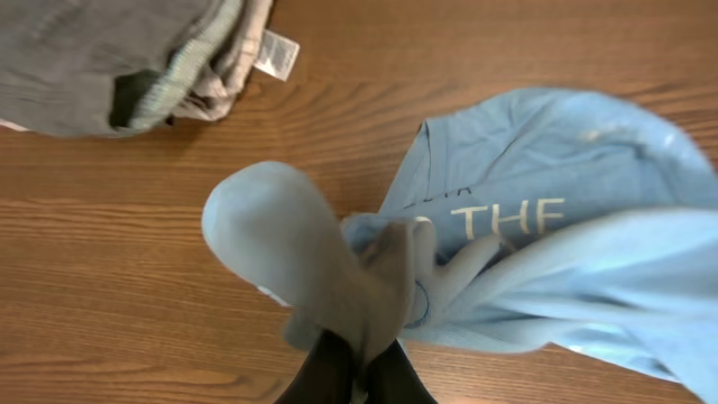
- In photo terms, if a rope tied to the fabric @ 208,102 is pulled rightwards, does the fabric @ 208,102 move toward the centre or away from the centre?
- toward the centre
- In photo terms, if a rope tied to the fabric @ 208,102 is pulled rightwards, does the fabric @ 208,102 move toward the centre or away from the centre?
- toward the centre
